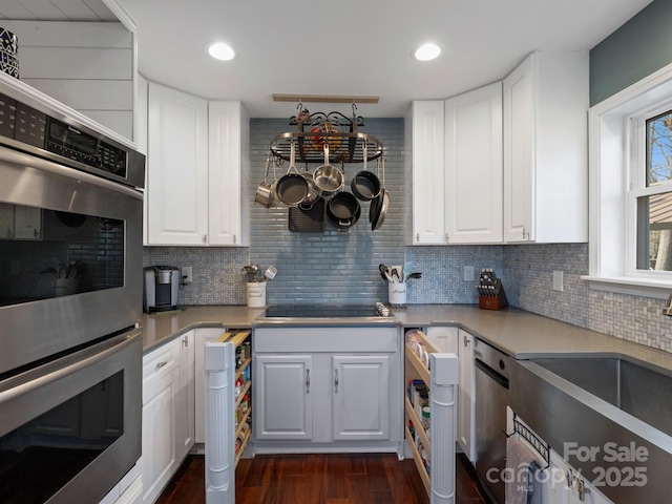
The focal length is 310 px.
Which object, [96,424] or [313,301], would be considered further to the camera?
[313,301]

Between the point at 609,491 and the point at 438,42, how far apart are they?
1878mm

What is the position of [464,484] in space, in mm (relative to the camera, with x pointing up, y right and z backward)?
(-1295, 716, -1733)

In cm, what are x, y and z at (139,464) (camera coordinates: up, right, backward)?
(-79, -73, -115)

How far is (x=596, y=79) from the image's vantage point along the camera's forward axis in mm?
1638

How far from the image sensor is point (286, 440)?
1925 millimetres

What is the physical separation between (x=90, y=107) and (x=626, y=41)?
235cm

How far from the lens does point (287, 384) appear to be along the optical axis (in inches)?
75.4

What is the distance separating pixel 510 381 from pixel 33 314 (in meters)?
1.61

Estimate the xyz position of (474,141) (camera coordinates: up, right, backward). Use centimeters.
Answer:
(74, 92, -208)

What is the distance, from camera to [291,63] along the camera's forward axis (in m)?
1.76

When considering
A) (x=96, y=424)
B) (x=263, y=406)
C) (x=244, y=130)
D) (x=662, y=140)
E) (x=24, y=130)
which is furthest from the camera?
(x=244, y=130)

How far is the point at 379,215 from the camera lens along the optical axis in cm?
212

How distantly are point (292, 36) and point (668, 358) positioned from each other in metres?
2.13

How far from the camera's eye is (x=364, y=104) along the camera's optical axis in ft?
7.34

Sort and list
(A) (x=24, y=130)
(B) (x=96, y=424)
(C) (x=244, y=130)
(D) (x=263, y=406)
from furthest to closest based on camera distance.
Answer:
(C) (x=244, y=130)
(D) (x=263, y=406)
(B) (x=96, y=424)
(A) (x=24, y=130)

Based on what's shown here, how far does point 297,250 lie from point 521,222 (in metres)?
1.55

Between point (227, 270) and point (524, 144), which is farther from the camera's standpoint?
point (227, 270)

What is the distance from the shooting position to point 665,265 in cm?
142

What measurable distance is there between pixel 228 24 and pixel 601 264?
220cm

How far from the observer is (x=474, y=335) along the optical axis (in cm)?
173

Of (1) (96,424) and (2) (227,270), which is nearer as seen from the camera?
(1) (96,424)

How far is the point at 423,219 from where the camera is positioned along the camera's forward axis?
7.30 feet
